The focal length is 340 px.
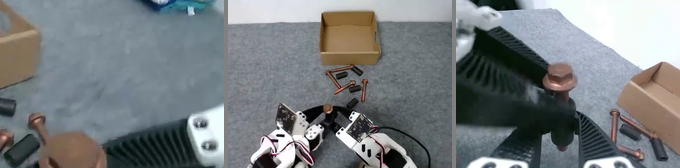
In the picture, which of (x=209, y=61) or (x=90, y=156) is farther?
(x=209, y=61)

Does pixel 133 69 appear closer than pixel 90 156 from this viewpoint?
No

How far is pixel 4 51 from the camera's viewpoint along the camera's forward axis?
13.86 inches

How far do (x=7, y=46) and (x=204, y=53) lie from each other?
1.149ft

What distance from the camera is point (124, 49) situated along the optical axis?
0.535 metres

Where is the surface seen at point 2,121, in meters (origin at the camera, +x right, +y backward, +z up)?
(-0.116, -0.357, -0.040)

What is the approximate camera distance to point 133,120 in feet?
1.353

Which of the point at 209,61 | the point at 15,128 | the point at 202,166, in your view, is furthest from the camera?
the point at 209,61

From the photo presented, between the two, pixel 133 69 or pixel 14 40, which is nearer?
pixel 14 40

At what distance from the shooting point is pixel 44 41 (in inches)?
19.59

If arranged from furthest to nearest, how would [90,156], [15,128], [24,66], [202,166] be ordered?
[24,66]
[15,128]
[202,166]
[90,156]

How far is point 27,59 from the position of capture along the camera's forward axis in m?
0.389

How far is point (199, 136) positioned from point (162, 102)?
1.058ft

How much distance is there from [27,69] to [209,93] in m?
0.257

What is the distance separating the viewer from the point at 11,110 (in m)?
0.359

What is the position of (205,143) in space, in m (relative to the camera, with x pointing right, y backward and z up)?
(0.035, -0.132, -0.023)

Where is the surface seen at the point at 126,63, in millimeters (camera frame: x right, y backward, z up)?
(21, -506, 29)

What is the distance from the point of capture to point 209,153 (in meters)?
0.128

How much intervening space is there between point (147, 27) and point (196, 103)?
0.649 ft

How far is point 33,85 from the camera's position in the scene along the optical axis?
416mm

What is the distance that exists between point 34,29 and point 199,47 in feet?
1.027

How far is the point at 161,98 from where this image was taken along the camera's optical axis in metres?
0.459

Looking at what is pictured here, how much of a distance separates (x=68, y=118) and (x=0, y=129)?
0.082 m
